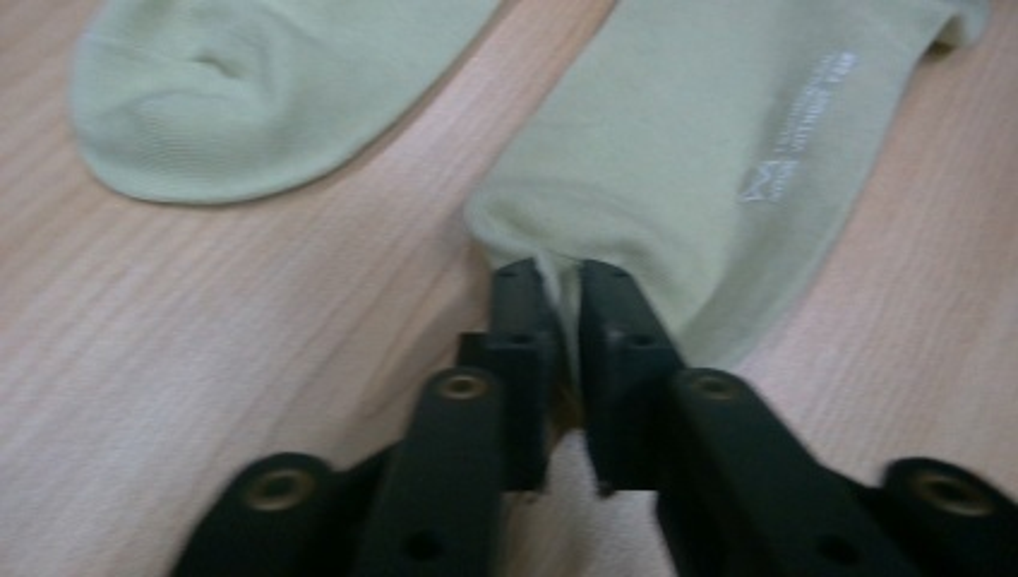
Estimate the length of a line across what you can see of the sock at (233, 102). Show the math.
Physical size ≈ 7.6 cm
Edges: (73, 102), (411, 102)
Size in pixels = 411 − 73 = 338 px
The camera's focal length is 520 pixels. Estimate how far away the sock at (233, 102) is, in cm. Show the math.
Depth = focal length × physical size ÷ size in pixels = 520 × 7.6 ÷ 338 = 11.7 cm
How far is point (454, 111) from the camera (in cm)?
12.7
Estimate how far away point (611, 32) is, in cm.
13.5
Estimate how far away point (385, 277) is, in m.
0.112
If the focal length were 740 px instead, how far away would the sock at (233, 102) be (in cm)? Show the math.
Depth = focal length × physical size ÷ size in pixels = 740 × 7.6 ÷ 338 = 16.6 cm
